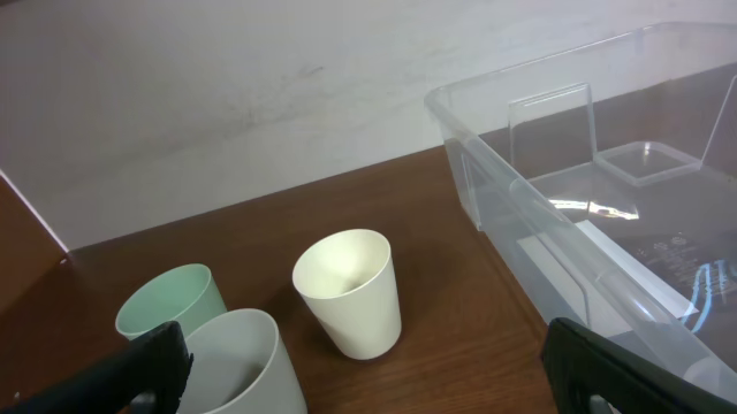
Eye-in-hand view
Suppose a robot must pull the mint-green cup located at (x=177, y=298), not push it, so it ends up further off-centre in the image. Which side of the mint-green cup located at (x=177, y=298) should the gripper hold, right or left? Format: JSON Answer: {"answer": "left"}
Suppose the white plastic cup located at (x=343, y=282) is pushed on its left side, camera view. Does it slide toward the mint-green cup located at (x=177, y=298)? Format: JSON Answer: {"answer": "no"}
